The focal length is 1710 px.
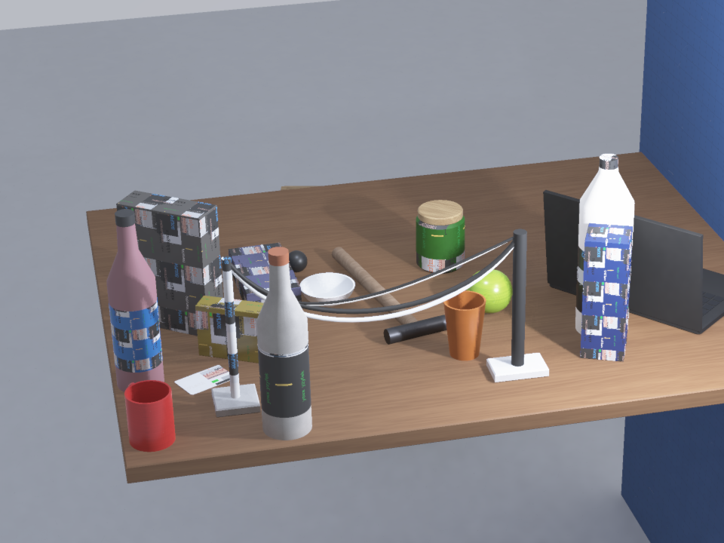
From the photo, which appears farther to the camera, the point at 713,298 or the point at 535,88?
the point at 535,88

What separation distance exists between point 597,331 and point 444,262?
394mm

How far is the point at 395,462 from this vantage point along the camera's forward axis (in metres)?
4.094

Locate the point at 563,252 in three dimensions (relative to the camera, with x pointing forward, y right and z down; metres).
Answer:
(2.954, 0.349, -0.033)

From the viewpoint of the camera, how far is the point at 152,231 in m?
2.833

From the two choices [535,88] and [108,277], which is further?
[535,88]

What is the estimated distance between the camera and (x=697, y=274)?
2787mm

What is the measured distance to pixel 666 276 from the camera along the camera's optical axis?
2832 millimetres

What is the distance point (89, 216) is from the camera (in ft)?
10.937

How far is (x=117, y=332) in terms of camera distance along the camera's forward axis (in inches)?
105.64

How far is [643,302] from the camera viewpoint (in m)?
2.891

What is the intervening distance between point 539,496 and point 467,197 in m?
0.909

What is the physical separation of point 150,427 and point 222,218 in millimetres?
829

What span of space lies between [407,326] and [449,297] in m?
0.195

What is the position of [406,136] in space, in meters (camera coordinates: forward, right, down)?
(5.922, 0.153, -0.469)

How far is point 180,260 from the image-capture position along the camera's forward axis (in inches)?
111.59
